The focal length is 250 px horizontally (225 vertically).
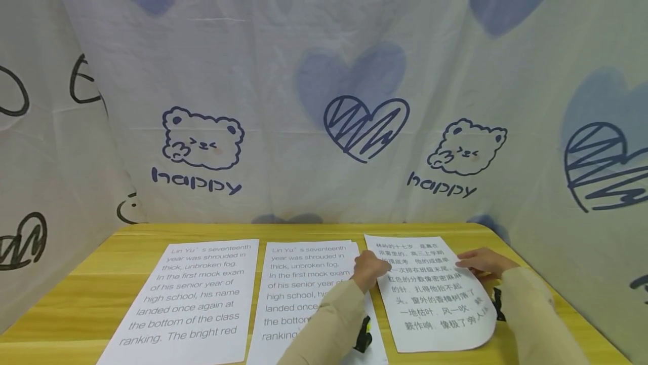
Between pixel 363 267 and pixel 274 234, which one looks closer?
pixel 363 267

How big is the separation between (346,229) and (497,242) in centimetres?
40.8

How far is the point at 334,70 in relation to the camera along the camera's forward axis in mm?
493

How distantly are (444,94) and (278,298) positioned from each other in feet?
1.875

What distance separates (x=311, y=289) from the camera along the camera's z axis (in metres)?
0.510

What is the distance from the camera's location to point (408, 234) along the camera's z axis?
2.245 feet

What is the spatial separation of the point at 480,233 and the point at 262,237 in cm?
59.7

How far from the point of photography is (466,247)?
0.655m

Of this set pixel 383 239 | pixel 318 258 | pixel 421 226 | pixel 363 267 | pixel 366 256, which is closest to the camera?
pixel 363 267

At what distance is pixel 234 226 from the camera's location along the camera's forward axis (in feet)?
2.260

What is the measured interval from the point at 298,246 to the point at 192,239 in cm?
27.0

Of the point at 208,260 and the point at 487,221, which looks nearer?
the point at 208,260

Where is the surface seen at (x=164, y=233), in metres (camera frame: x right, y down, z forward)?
(-0.412, 0.144, 0.650)

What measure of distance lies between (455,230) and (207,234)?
67.7 centimetres

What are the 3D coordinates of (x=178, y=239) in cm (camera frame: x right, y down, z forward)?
(-37.2, 15.8, 64.1)

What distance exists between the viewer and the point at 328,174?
627 millimetres

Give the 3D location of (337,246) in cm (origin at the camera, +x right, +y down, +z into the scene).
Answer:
(2.9, 17.5, 63.0)

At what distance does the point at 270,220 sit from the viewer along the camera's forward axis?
2.298 feet

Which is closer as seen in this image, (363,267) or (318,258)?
(363,267)

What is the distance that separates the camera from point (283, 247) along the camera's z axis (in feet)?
2.028

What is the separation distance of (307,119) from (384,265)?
0.362m

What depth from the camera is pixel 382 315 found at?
1.510 feet

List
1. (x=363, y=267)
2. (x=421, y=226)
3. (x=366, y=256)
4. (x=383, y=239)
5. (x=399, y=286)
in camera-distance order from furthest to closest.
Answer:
(x=421, y=226) > (x=383, y=239) > (x=399, y=286) > (x=366, y=256) > (x=363, y=267)
